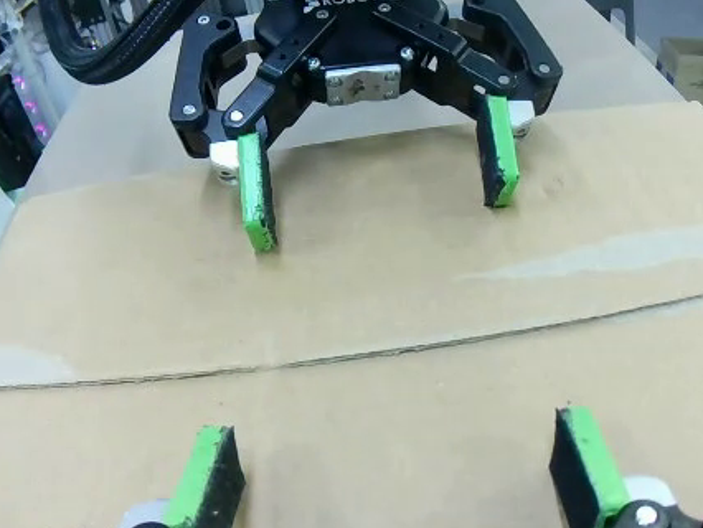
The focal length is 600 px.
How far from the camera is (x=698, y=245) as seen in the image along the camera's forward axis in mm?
210

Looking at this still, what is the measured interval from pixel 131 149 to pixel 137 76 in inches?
6.38

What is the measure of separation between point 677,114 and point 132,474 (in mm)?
303

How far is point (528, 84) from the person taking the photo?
23.4cm

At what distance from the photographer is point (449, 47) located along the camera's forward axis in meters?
0.236

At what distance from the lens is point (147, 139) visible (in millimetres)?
509

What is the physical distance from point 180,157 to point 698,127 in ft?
1.257

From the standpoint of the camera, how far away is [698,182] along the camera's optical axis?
237mm

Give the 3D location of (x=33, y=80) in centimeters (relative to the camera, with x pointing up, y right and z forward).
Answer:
(65.6, -114.3, 187.2)

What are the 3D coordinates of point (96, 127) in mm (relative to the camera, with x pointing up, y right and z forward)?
(133, -251, 541)

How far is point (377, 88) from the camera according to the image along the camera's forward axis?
0.257 metres

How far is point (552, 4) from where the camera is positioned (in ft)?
2.037

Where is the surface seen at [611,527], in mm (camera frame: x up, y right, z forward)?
(-48, 47, 94)

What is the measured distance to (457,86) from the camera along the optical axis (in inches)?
9.73

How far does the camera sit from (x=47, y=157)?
520 millimetres

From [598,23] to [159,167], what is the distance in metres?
0.473
